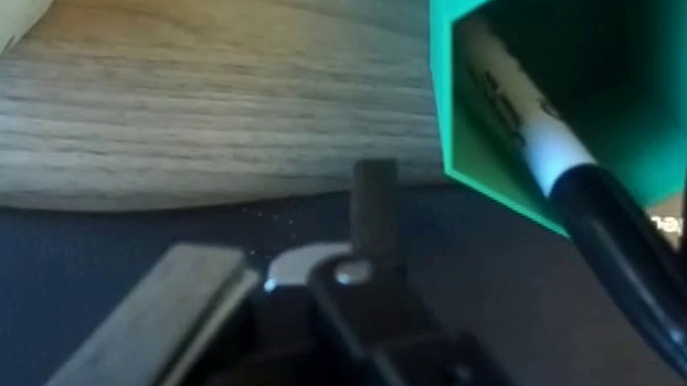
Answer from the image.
So how far away from us is the black marker at pixel [600, 219] in this picture?
Options: 24.4 centimetres | 16.7 centimetres
16.7 centimetres
how far is the black marker at pixel [600, 219] from the surface at [383, 195] in real life
Options: 4.1 centimetres | 2.2 centimetres
4.1 centimetres
If I drew a straight line from the surface at [297, 166] to the surface at [338, 100], how long would it be?
Options: 1.1 centimetres | 2.3 centimetres
2.3 centimetres
From the viewpoint of this shot, is the surface at [551, 247] under 10 centimetres away?
Options: No | Yes
No
For the log: distance between the surface at [626, 97] and the surface at [551, 247]?
Options: 10.7 centimetres | 5.2 centimetres | 45.0 centimetres | 21.9 centimetres
5.2 centimetres
